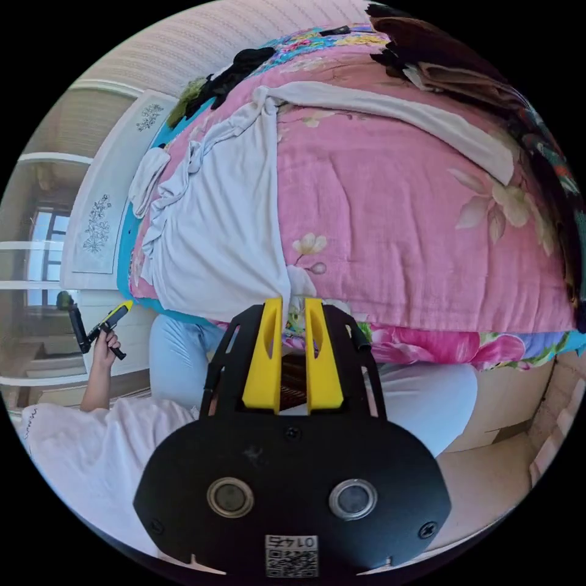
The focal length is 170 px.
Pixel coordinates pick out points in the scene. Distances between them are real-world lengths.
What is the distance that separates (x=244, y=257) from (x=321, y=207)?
0.13 m

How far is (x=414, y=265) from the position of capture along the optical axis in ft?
0.49

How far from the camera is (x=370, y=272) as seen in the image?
0.573 ft

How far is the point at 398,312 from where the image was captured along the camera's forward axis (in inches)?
6.65

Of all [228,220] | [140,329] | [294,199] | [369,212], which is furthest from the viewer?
[140,329]

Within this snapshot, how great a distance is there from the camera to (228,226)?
272 mm

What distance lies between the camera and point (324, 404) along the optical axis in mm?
58

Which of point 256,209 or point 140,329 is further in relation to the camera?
point 140,329

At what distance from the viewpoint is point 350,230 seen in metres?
0.18

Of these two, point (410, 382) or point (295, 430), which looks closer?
point (295, 430)

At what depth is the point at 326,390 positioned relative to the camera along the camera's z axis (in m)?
0.06

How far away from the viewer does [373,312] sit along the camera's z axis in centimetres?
18.3

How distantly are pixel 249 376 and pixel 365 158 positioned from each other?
25.4cm

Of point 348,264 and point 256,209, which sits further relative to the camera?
point 256,209

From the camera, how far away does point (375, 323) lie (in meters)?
0.19

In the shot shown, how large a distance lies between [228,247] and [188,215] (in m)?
0.21

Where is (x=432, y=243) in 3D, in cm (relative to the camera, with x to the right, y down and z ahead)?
(14.3, -5.8, 13.8)

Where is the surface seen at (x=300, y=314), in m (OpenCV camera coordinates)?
(0.007, 0.018, 0.222)

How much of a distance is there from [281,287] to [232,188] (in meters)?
0.22

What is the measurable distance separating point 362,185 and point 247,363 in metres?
0.22

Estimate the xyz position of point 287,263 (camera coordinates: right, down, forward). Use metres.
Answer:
(-0.009, -0.047, 0.220)

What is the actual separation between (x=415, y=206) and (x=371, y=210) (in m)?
0.05

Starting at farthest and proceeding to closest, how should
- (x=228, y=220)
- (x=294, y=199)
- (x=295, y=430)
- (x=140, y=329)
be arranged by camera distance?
(x=140, y=329), (x=228, y=220), (x=294, y=199), (x=295, y=430)
